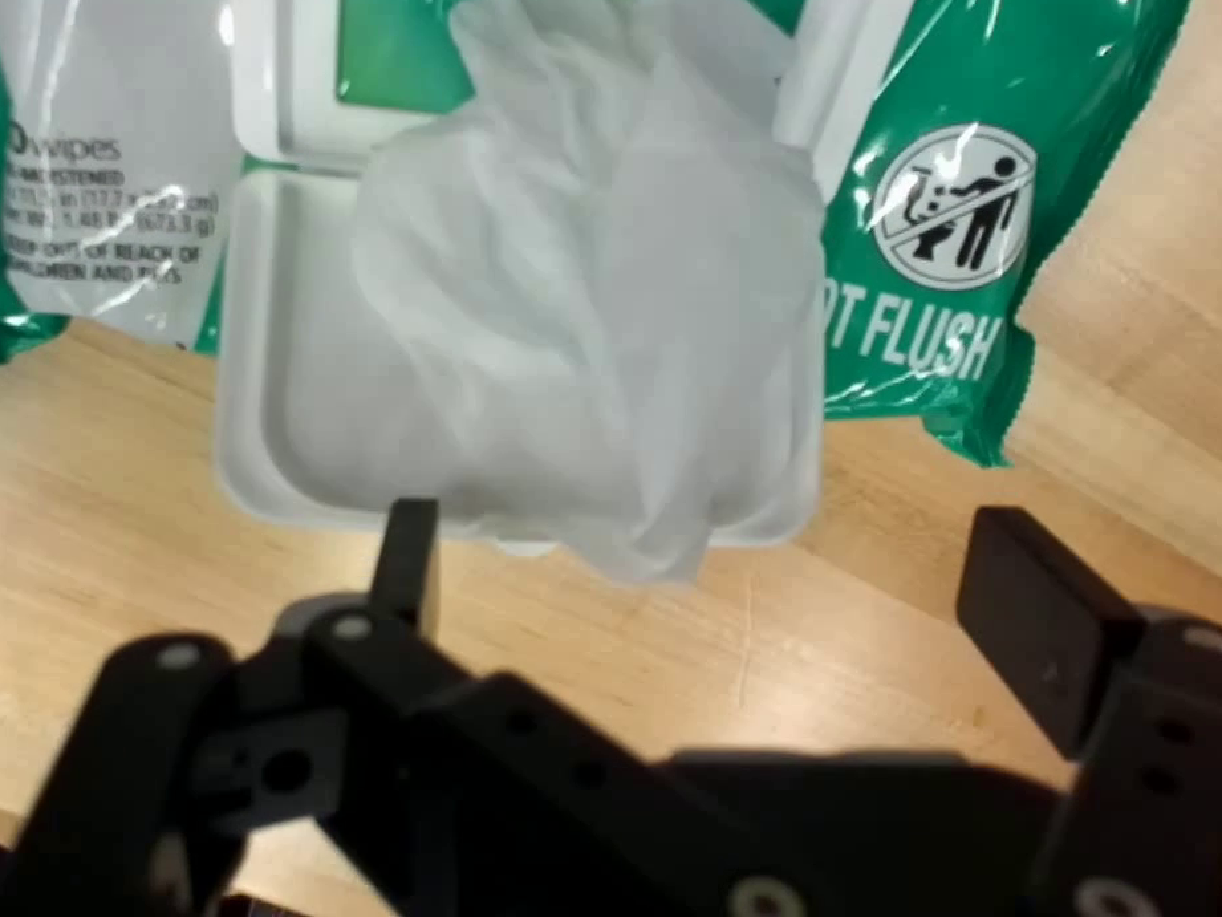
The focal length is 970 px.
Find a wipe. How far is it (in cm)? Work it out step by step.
Pixel: (588, 251)
Endpoints: (355, 269), (820, 273)
Size in pixels = √((820 - 355)² + (273 - 269)²) = 465 px
Actual size ≈ 7.5 cm
Distance from the camera = focal length · actual size / size in pixels = 970 · 7.5 / 465 = 15.6 cm
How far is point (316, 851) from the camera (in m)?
0.327
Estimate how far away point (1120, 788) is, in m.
0.084
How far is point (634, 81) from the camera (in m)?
0.142
